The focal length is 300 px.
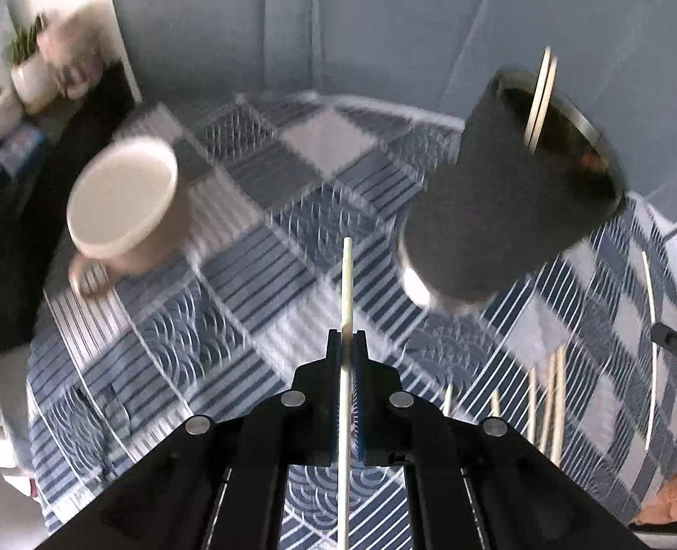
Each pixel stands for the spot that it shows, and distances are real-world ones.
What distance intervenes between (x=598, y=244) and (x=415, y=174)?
297 millimetres

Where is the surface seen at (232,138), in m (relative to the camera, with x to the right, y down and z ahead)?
(-0.112, -0.142, 0.281)

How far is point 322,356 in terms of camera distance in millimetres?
219

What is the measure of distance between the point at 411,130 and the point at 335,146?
10.0 cm

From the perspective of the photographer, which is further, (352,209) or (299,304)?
(352,209)

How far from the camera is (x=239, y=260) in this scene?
0.236m

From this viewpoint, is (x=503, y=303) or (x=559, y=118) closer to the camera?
(x=559, y=118)

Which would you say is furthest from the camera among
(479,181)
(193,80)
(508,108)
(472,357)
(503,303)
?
(193,80)

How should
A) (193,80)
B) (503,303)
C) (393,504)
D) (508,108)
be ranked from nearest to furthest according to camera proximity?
(508,108), (393,504), (503,303), (193,80)

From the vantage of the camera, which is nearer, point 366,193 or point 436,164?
point 366,193

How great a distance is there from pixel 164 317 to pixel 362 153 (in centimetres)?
24.2

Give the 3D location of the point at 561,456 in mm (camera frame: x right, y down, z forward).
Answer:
(224, 187, 204)

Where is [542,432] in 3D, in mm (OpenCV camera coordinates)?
(193, 153, 212)

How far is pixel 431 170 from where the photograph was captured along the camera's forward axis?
0.302 m

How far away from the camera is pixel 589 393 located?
0.762 ft

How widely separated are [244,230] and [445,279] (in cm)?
16.7

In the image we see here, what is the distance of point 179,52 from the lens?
24.0 cm

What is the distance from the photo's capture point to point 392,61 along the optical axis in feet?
0.864

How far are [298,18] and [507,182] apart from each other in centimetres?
25.7

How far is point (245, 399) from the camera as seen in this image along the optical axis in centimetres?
19.9

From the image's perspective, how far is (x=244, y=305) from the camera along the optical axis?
8.81 inches

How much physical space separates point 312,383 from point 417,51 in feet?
1.059

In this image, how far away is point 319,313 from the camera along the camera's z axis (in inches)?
9.07
